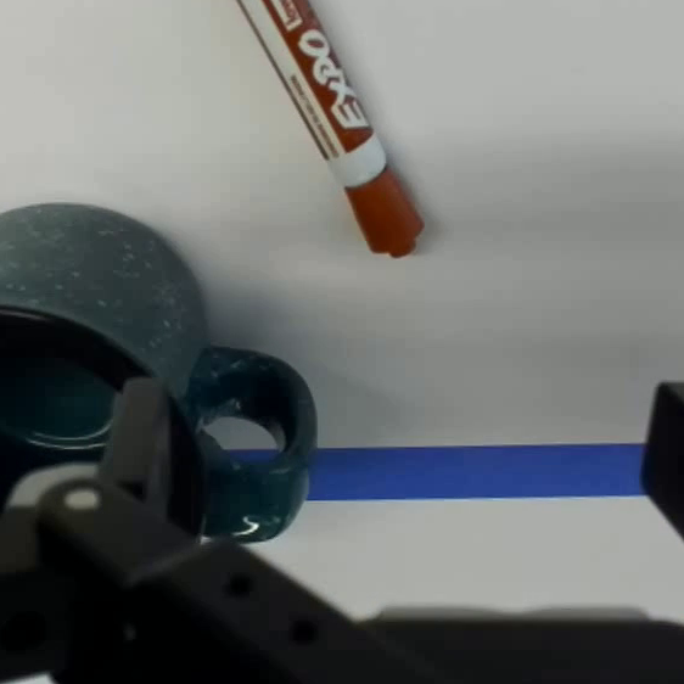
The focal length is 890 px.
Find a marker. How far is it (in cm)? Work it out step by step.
Pixel: (307, 61)
Edges: (283, 82), (337, 55)
Apparent size = sqrt((337 - 283)^2 + (82 - 55)^2) = 60 px
Physical size: about 1.7 cm
Distance from the camera = focal length * physical size / apparent size = 890 * 1.7 / 60 = 25.2 cm
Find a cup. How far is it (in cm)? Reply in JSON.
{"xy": [85, 265], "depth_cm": 23.8}
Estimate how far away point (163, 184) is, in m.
0.283
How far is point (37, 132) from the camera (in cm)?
27.6
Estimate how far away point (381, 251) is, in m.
0.280
